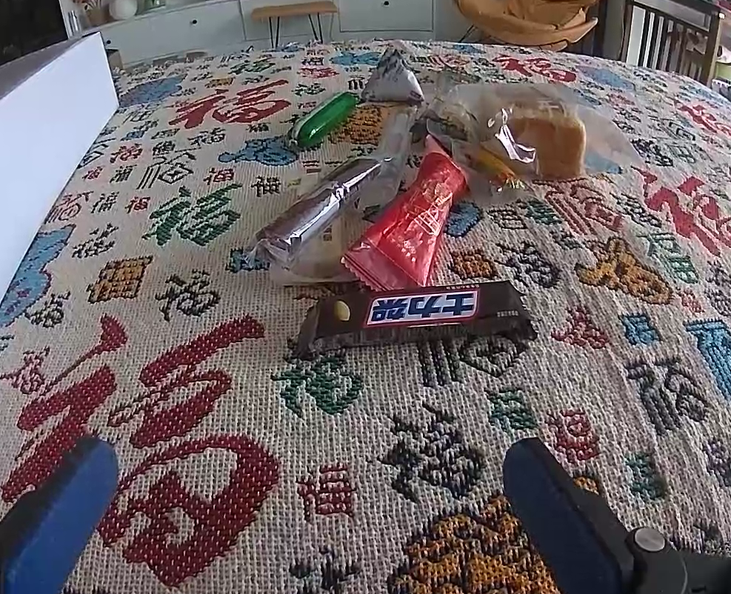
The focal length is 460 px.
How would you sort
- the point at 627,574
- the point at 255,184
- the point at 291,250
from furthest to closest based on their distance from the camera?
1. the point at 255,184
2. the point at 291,250
3. the point at 627,574

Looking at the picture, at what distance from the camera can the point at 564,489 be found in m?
0.09

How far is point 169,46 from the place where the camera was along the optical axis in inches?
94.14

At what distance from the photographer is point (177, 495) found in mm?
144

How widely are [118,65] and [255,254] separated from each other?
2837 mm

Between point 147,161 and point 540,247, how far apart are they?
30.6cm

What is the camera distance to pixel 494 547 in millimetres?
133

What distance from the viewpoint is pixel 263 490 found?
0.15 metres

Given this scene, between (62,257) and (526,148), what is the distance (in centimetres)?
31.4

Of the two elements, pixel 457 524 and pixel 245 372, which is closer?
pixel 457 524

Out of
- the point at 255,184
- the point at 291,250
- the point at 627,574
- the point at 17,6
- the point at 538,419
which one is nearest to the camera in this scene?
the point at 627,574

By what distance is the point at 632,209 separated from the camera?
0.29 m

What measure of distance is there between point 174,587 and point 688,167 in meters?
0.50

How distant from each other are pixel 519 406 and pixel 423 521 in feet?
0.20

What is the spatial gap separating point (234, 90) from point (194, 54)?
2.54m

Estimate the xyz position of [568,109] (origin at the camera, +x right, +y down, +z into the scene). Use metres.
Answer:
(0.148, -0.133, 0.285)

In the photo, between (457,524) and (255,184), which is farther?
(255,184)

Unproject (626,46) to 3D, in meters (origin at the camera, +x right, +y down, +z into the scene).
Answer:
(1.508, -1.388, 1.969)

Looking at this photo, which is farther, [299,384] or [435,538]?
[299,384]

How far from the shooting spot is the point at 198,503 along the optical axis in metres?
0.14

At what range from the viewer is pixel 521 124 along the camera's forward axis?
27.9 cm

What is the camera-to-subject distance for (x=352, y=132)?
1.183 feet

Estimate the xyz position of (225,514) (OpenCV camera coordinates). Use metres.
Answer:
(-0.047, 0.076, 0.140)
